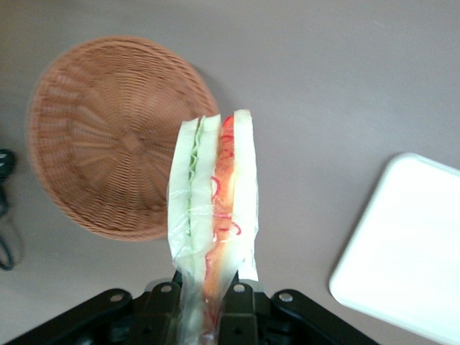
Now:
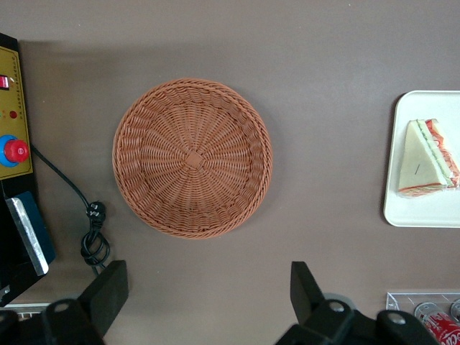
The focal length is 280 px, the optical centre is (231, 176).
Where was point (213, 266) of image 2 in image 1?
[119, 270]
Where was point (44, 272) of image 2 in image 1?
out of view
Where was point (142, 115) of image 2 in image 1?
[85, 67]
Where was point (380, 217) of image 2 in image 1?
[324, 285]
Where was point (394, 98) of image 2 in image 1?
[389, 154]
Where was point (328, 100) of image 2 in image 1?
[313, 129]
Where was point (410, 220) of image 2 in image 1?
[357, 300]
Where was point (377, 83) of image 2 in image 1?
[378, 130]
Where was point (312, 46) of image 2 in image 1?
[316, 58]
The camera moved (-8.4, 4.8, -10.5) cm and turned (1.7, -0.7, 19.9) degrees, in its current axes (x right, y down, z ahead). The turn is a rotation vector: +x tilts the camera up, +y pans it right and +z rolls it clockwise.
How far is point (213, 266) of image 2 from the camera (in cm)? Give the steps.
In image 1: (119, 270)
Lens distortion: small
Without the rotation = (119, 270) rotated by (-1.7, 0.7, -19.9) degrees = (162, 311)
Shift in x = 162 - 213 = -51 px
Pixels from centre = 162 - 231 = -69 px
Depth = (focal length * move right - pixels from centre * move ahead) / shift = (280 * (-8.4) - (-69) * (-10.5)) / (-51) = (-2352 - 724.5) / (-51) = -3076.5 / (-51) = 60.3 cm
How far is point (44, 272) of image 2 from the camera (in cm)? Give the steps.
In image 1: out of view, so can't triangulate
Estimated depth ~ 52.1 cm
